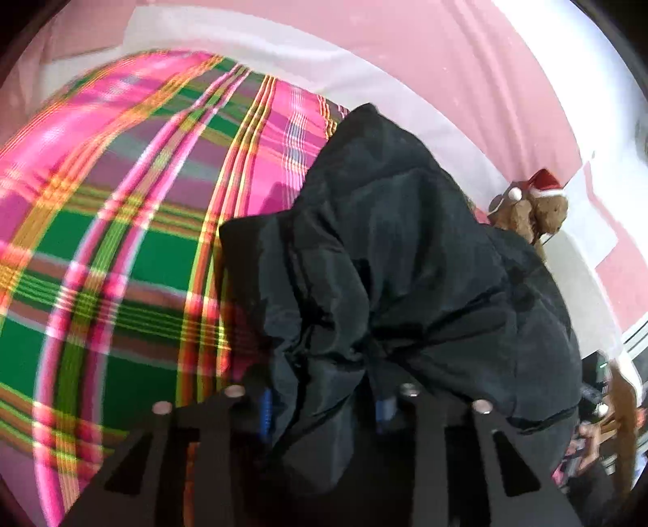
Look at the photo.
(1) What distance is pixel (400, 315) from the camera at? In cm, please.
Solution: approximately 11.5 cm
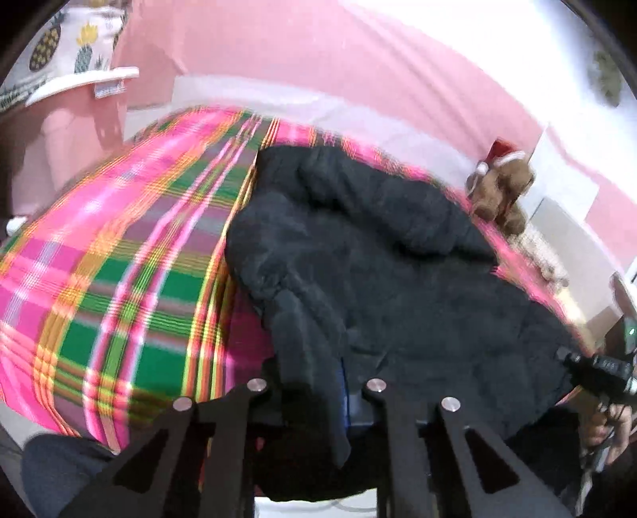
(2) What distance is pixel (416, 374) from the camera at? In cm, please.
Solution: approximately 18.0 cm
